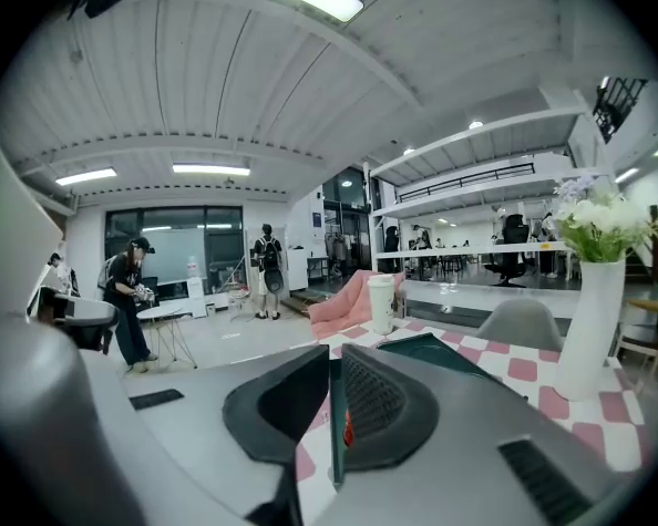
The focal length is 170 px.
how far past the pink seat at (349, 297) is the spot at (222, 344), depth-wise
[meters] around 0.35 metres
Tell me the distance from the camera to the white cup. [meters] around 0.51 metres
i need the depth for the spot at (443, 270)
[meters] around 3.86 metres
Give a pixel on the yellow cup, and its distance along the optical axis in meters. no yellow cup in view
